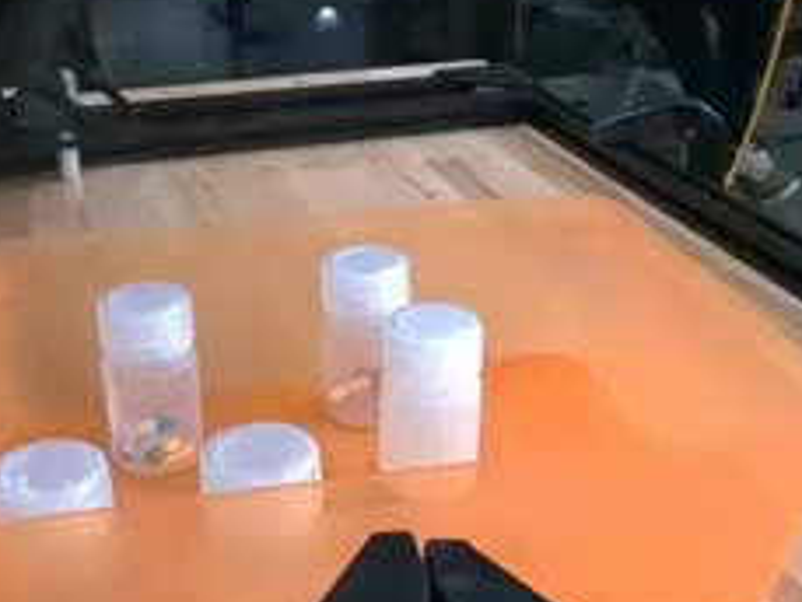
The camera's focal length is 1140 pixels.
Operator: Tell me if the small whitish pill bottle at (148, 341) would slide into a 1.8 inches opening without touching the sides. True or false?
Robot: True
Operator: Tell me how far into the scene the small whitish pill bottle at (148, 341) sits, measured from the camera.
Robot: 14.4 inches
